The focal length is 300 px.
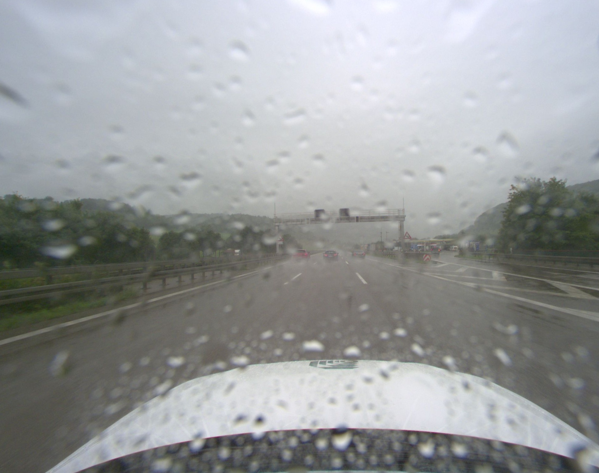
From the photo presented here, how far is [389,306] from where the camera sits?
7.56 metres

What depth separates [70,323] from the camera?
709cm

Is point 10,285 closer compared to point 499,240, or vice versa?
point 10,285

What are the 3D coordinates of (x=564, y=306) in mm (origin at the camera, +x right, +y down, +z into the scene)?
(6633, 1731, 6723)

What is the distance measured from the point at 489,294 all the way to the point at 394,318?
4.98m

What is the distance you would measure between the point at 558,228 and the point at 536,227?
2317 millimetres

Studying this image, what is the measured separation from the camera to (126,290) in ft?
35.0

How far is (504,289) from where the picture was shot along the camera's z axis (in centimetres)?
966

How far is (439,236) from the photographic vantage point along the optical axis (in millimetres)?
29120

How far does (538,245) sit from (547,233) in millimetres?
2011

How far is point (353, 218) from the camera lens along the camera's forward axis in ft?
146

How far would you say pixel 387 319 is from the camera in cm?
611

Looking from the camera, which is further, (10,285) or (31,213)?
(31,213)

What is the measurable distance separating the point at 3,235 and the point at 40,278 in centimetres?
3807

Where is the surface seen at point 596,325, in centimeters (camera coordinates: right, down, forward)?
(571, 168, 508)

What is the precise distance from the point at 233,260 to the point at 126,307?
44.7 ft

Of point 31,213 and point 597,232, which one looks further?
point 31,213

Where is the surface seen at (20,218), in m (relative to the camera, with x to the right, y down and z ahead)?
(-35.91, -2.19, 43.28)

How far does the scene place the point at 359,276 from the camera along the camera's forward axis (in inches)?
646

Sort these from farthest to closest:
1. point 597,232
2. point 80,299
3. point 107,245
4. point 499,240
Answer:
point 107,245
point 499,240
point 597,232
point 80,299

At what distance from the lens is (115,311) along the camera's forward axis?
8354 mm

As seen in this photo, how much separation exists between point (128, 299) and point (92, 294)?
0.96 meters

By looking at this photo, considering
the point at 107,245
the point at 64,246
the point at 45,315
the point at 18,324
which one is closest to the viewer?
the point at 18,324
